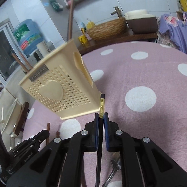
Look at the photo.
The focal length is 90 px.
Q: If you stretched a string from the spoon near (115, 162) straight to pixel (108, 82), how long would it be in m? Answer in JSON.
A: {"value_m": 0.206}
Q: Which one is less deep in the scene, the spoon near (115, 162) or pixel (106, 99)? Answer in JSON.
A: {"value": "spoon near (115, 162)"}
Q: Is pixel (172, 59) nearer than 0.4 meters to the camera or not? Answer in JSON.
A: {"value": true}
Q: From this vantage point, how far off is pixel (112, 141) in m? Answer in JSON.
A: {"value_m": 0.066}
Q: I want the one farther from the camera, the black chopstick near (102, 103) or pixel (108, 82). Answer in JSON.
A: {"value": "pixel (108, 82)"}
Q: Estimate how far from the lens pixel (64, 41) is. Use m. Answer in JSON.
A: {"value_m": 0.746}
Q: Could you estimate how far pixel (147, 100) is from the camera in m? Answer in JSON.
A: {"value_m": 0.160}
